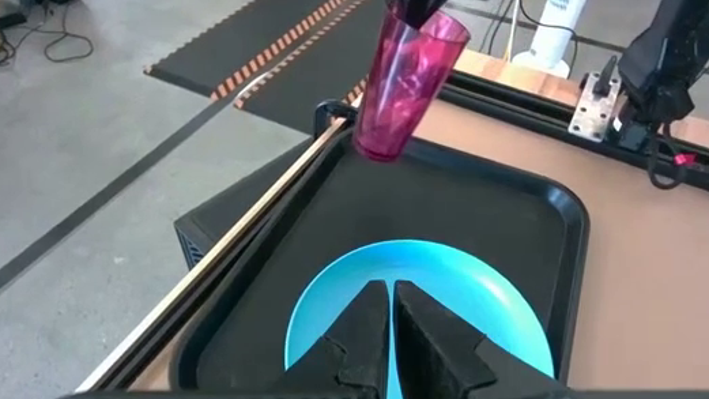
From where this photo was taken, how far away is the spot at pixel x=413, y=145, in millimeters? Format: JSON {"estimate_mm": 650}
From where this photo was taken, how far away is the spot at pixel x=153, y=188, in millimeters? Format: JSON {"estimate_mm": 1786}
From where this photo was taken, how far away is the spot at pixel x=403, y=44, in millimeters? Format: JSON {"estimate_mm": 430}
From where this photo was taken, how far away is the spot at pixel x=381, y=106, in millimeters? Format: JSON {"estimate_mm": 475}
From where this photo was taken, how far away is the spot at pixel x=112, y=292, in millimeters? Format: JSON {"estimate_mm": 1447}
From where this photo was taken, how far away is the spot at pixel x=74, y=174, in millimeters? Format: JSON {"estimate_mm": 1837}
